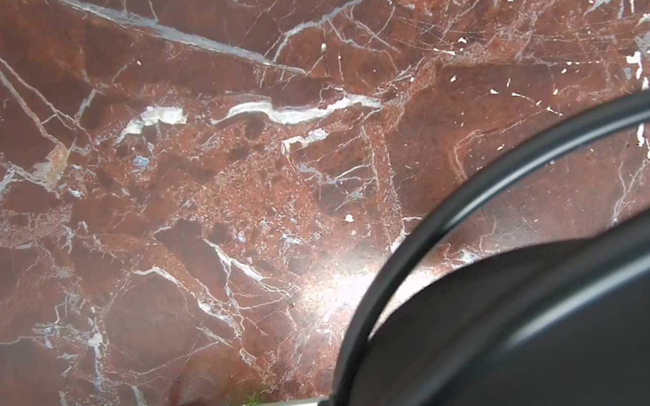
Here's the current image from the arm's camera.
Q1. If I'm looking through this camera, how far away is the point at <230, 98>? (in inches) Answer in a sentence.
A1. The point at <230, 98> has a depth from the camera of 10 in.

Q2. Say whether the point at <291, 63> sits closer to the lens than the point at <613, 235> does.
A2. no

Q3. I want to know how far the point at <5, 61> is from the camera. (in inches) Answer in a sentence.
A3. Judging by eye, the point at <5, 61> is 10 in from the camera.

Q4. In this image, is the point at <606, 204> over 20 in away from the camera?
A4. no

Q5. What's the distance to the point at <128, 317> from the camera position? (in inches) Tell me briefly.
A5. The depth of the point at <128, 317> is 11 in.

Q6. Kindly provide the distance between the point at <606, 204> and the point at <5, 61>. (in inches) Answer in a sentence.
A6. The real-world distance between the point at <606, 204> and the point at <5, 61> is approximately 18 in.

